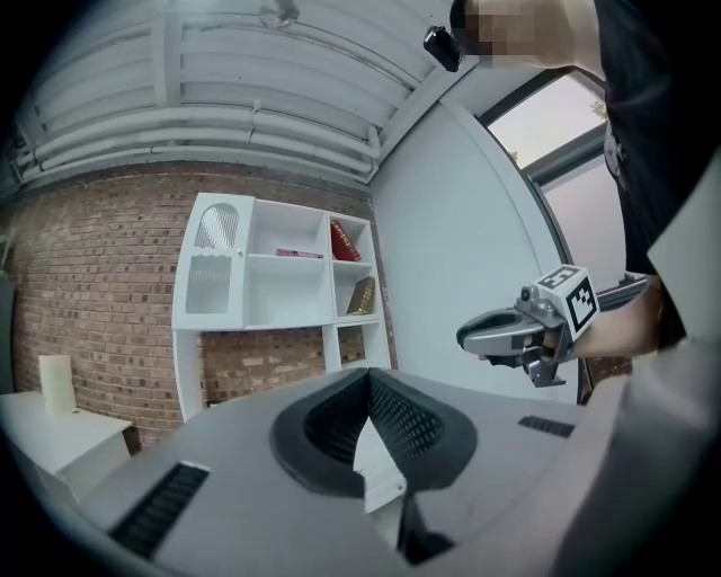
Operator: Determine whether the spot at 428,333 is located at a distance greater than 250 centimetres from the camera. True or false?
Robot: False.
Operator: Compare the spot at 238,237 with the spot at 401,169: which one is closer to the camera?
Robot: spot at 238,237
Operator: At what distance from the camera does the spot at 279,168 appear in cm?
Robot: 117.7
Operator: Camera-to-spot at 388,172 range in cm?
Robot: 138.2
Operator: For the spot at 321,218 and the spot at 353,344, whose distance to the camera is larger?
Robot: spot at 353,344
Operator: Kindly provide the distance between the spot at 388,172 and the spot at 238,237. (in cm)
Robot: 135.4
